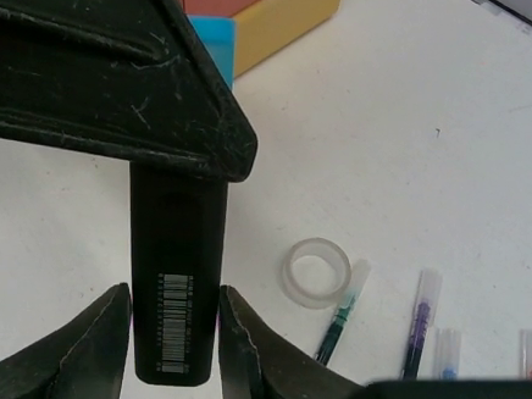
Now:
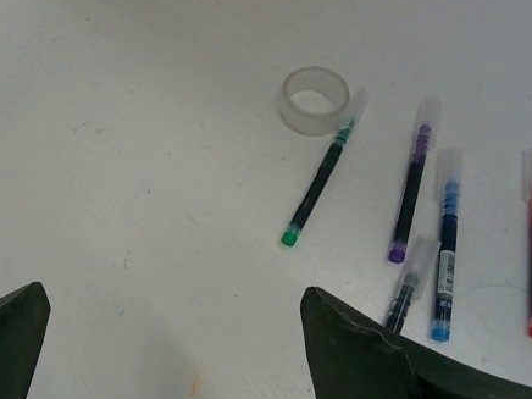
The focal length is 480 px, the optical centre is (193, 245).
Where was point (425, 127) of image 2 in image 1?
[424, 306]
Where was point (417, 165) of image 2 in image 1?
[416, 349]
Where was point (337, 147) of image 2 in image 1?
[337, 326]
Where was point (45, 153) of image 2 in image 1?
[53, 321]
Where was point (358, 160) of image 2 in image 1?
[358, 338]
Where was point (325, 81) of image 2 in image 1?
[327, 249]
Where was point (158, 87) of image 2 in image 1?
hidden
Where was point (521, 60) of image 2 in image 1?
[521, 224]
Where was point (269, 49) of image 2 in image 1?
[273, 206]
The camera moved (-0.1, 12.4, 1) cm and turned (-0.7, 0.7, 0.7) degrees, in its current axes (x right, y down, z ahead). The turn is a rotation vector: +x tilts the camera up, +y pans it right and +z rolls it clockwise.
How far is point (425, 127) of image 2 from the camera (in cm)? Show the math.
Same point in image 1: (424, 306)
Lens distortion: small
Without the rotation = (424, 306) rotated by (0.7, -0.7, -0.7) degrees = (417, 297)
Shift in y = 297 - 127 = 170 px
Pixels from centre = 297 - 245 = 52 px
Depth = (focal length * move down - pixels from centre * move ahead) / shift = (480 * 12.4 - 52 * 1) / 170 = (5952 - 52) / 170 = 5900 / 170 = 34.7 cm
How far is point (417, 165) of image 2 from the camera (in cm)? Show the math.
Same point in image 1: (416, 349)
Lens distortion: small
Without the rotation = (416, 349) rotated by (0.7, -0.7, -0.7) degrees = (410, 340)
Shift in y = 340 - 165 = 175 px
Pixels from centre = 340 - 245 = 95 px
Depth = (focal length * move down - pixels from centre * move ahead) / shift = (480 * 12.4 - 95 * 1) / 175 = (5952 - 95) / 175 = 5857 / 175 = 33.5 cm
